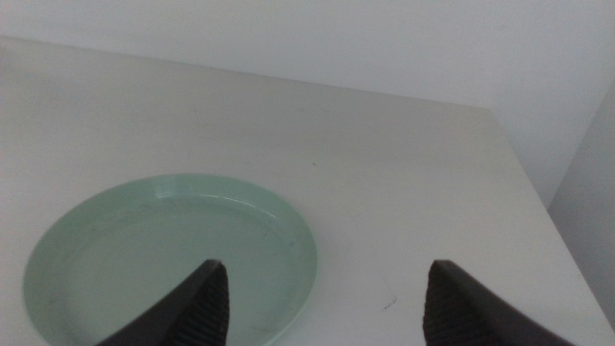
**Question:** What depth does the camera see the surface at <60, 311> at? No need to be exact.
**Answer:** approx. 27 centimetres

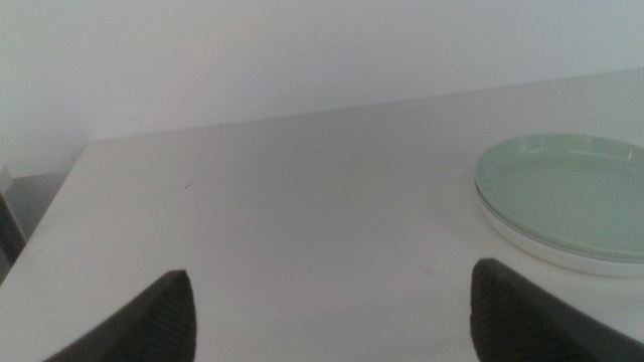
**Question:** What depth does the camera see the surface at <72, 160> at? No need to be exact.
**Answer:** approx. 63 centimetres

